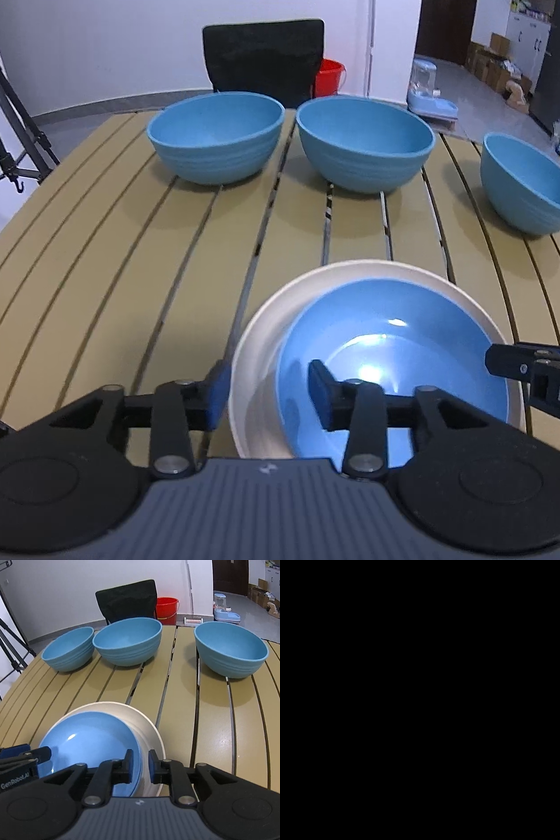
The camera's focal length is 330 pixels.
From the look of it, the spot at pixel (x=168, y=9) is 1255 mm from the camera.
From the look of it, the spot at pixel (x=317, y=86) is 1289 mm from the camera.
From the look of it, the spot at pixel (x=258, y=26) is 716 mm from the camera.
From the look of it, the blue plate seen at (x=395, y=371) is 194 mm from the camera.
